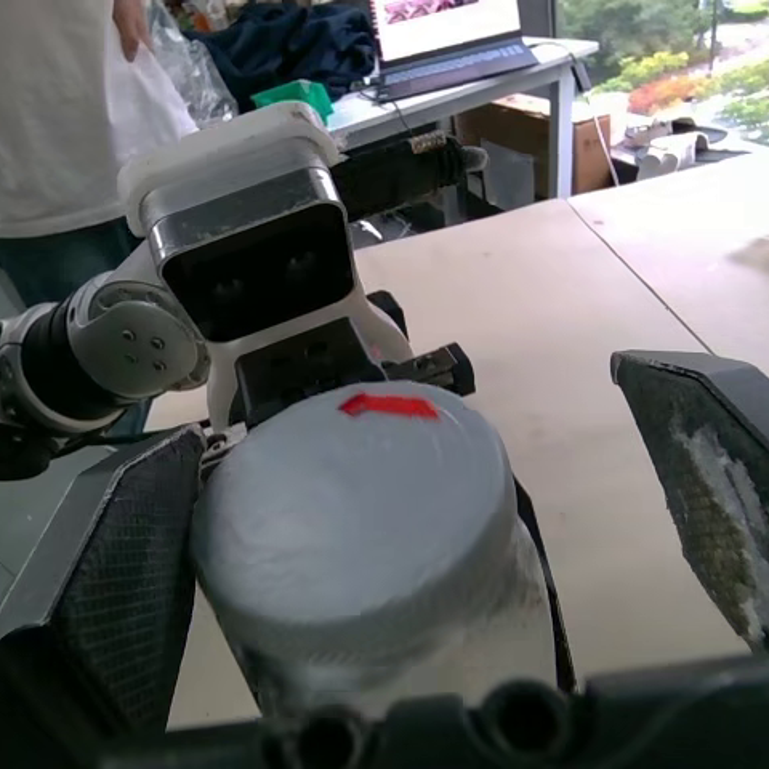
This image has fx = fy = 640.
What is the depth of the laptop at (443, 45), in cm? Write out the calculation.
True size ≈ 28.7 cm
Opposite edges: (380, 50), (521, 40)
Apparent size = sqrt((521 - 380)^2 + (50 - 40)^2) = 141 px
Depth = focal length * true size / apparent size = 640 * 28.7 / 141 = 130.3 cm
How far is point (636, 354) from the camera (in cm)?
9.5
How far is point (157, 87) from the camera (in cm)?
100.7
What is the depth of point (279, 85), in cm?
135.9
